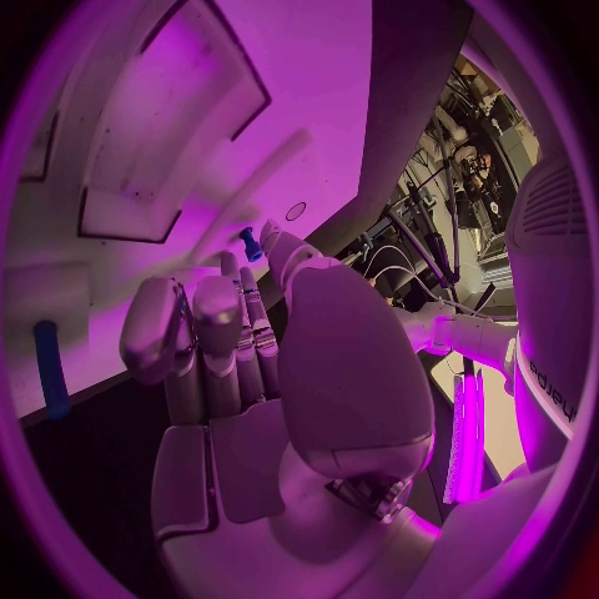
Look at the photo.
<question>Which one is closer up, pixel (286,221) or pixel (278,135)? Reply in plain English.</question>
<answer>Pixel (278,135) is nearer.</answer>
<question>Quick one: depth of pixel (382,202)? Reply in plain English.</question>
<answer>Roughly 373 mm.</answer>
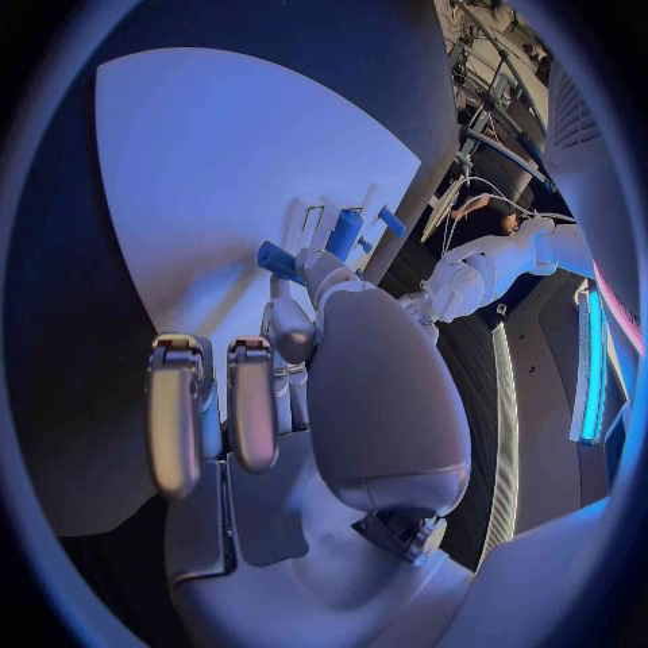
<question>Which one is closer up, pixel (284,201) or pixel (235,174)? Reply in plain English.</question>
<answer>Pixel (235,174) is nearer.</answer>
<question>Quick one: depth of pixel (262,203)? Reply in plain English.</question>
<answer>Roughly 101 mm.</answer>
